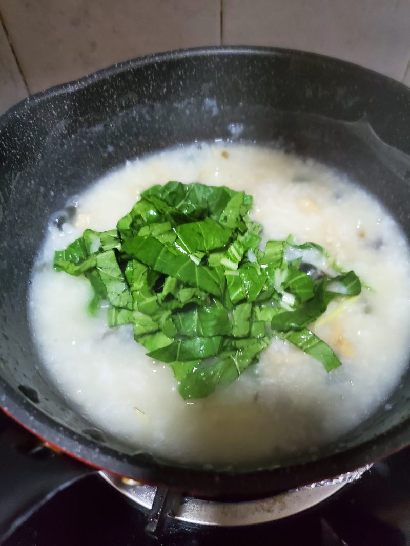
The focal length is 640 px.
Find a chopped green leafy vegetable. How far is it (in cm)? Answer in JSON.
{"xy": [205, 284], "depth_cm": 35.4}
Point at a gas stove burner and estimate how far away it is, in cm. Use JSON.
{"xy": [235, 510], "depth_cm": 33.9}
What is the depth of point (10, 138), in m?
0.371
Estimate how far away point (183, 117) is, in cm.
45.0
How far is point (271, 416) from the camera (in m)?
0.349
